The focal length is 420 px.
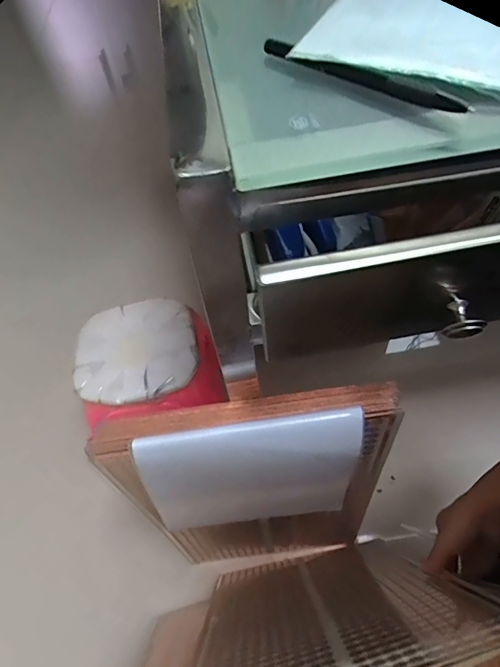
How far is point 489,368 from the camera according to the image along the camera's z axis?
1.036 meters

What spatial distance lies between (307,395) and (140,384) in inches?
16.08

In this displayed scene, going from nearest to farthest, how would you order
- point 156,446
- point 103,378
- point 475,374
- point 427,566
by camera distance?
point 156,446, point 427,566, point 103,378, point 475,374

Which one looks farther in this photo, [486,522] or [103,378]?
[103,378]

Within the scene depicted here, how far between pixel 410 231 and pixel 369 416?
178 mm

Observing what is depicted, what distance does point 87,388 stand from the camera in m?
0.736

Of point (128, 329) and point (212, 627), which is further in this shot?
point (128, 329)

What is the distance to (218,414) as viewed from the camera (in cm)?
40.3

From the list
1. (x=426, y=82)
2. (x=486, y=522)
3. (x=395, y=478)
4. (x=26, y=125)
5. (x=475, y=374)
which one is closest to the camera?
(x=426, y=82)

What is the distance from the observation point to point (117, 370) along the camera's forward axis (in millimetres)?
742

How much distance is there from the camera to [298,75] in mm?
253

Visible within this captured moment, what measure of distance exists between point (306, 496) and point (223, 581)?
0.368 metres

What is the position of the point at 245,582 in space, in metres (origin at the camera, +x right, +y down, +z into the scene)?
(-0.007, 0.426, 0.718)

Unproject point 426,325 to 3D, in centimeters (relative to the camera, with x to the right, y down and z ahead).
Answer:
(11.9, -0.5, 28.3)

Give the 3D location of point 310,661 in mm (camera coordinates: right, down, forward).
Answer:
(53, 287, 368)

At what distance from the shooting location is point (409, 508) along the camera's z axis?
2.770 ft

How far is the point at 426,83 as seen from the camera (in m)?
0.202

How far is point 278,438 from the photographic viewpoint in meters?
0.385

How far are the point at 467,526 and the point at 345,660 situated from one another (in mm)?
210

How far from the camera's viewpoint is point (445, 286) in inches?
10.46

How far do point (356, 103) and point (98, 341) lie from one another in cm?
65.9

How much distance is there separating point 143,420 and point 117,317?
440 mm

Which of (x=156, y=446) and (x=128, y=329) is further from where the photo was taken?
(x=128, y=329)
